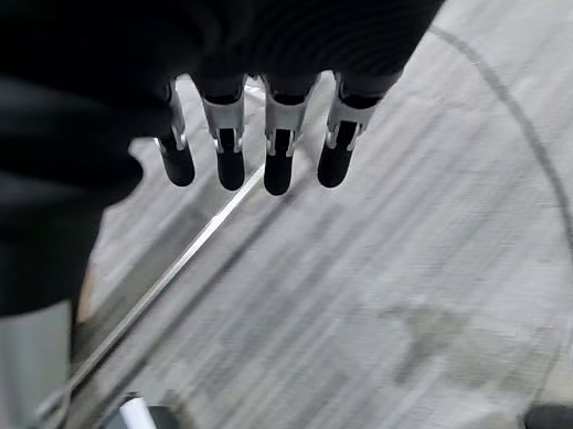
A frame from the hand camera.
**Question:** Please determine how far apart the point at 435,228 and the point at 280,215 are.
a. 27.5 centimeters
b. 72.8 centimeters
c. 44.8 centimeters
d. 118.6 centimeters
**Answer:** a

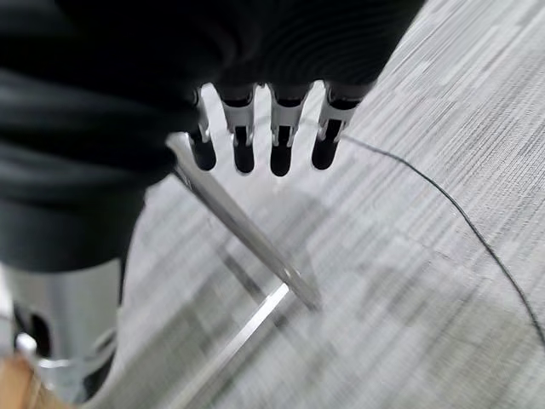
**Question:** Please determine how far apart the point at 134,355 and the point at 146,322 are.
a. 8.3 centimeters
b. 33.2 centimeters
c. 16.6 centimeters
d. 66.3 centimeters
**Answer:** a

